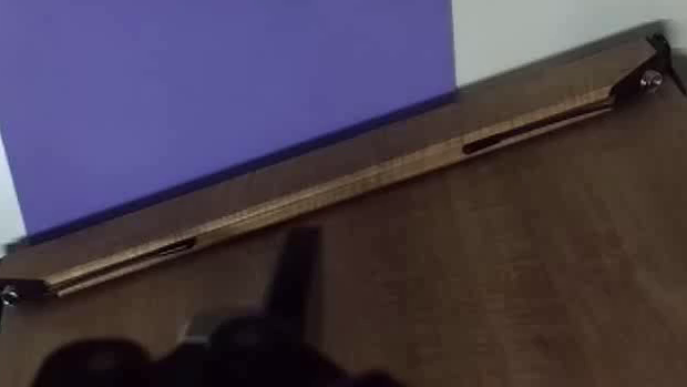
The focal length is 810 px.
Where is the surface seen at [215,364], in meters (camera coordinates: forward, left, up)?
(0.112, 0.017, -0.023)

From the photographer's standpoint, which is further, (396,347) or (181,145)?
(181,145)

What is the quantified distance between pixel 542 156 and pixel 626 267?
85mm

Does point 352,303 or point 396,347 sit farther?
point 352,303

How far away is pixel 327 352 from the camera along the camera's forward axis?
0.386 m

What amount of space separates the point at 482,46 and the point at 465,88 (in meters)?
0.026

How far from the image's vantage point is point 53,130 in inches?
18.52

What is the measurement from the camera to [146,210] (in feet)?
1.547

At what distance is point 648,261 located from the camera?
14.28 inches

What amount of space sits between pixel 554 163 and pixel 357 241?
11.1cm

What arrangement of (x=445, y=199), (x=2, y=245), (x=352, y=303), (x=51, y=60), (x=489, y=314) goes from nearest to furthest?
(x=489, y=314) → (x=352, y=303) → (x=445, y=199) → (x=51, y=60) → (x=2, y=245)

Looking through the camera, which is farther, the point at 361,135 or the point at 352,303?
the point at 361,135

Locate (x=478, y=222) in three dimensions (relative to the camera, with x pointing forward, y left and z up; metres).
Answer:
(0.409, -0.068, -0.015)

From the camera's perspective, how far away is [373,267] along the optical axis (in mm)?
411

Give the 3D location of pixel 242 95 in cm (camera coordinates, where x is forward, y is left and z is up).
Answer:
(46.5, 5.7, 5.6)

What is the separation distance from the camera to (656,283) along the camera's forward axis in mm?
354

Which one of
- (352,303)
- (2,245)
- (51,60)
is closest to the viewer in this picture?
(352,303)

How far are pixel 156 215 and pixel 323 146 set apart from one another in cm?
10.0

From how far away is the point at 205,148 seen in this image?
476 mm

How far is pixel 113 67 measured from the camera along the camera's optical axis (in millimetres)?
457

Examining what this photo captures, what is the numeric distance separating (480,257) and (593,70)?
12.9 cm

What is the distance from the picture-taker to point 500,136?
1.405ft

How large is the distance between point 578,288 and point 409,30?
0.575 feet
